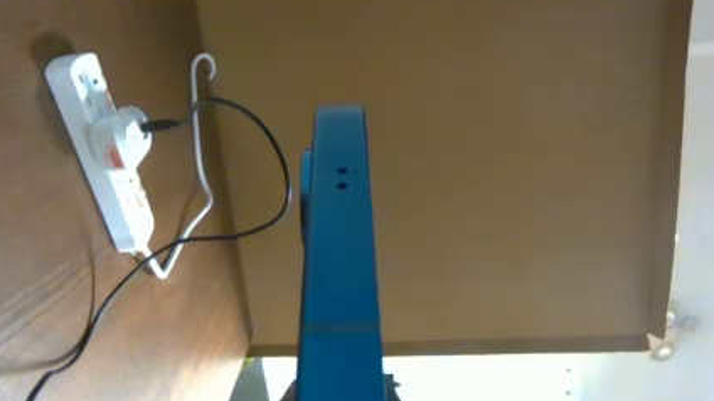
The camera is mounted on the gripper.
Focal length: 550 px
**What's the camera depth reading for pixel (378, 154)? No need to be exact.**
Its depth is about 96cm.

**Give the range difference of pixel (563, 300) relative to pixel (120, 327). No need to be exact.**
Around 47cm deeper.

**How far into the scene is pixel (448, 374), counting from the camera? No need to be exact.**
It's roughly 303cm from the lens.

